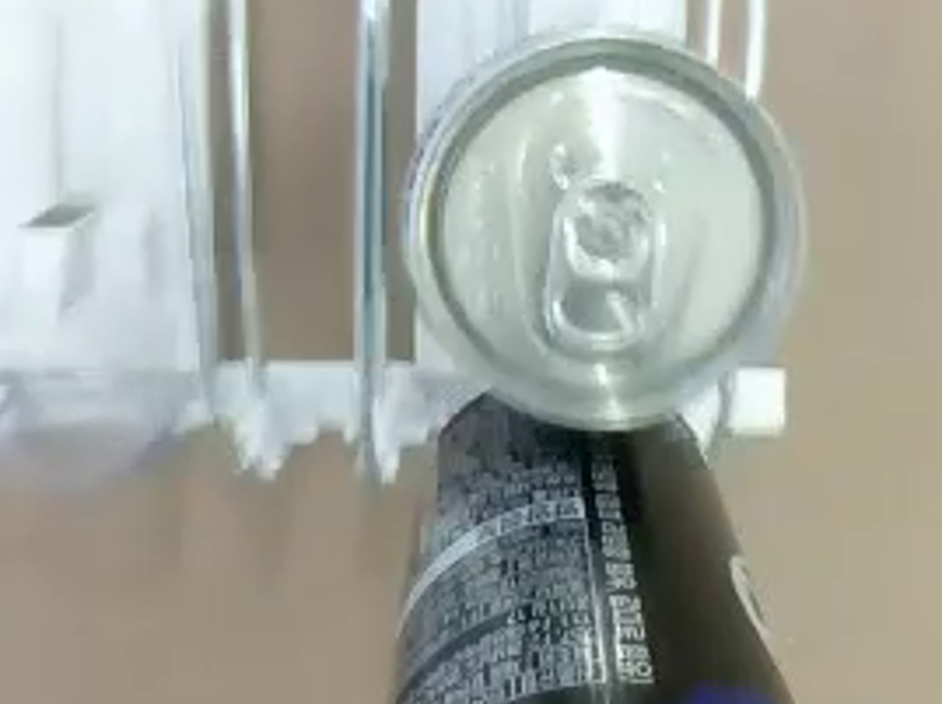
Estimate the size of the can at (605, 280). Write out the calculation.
Actual span ≈ 5.6 cm
Edge pixels: (605, 33), (605, 429)
Span in pixels = 429 - 33 = 396 px
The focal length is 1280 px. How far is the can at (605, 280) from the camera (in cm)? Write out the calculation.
Depth = focal length · actual span / span in pixels = 1280 · 5.6 / 396 = 18.1 cm
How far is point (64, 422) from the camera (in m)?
0.33
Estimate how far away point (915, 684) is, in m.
0.38
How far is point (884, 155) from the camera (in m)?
0.32
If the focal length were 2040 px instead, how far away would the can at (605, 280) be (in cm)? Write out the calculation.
Depth = focal length · actual span / span in pixels = 2040 · 5.6 / 396 = 28.8 cm
